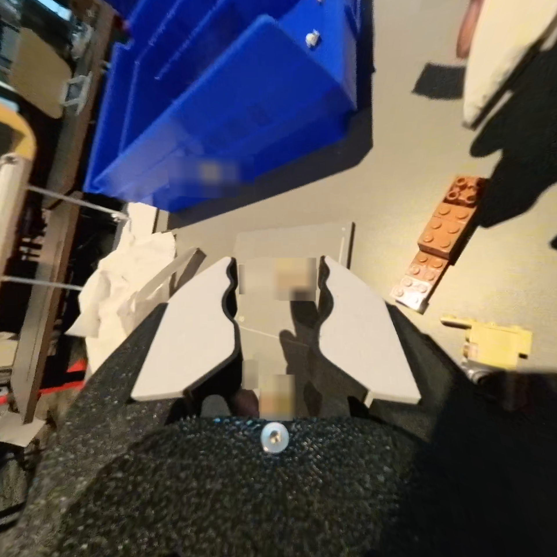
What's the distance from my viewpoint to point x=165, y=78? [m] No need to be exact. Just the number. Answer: 0.3
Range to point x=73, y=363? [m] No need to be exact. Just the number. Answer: 2.8
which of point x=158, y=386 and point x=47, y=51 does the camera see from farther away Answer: point x=47, y=51
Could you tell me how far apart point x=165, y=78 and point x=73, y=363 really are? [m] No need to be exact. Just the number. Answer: 3.6
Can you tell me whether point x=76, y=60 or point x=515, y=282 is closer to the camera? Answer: point x=515, y=282
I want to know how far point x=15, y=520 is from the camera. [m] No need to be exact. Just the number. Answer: 3.0
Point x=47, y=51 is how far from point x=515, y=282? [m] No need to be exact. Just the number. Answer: 2.2
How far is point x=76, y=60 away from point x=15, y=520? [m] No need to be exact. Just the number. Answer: 5.3
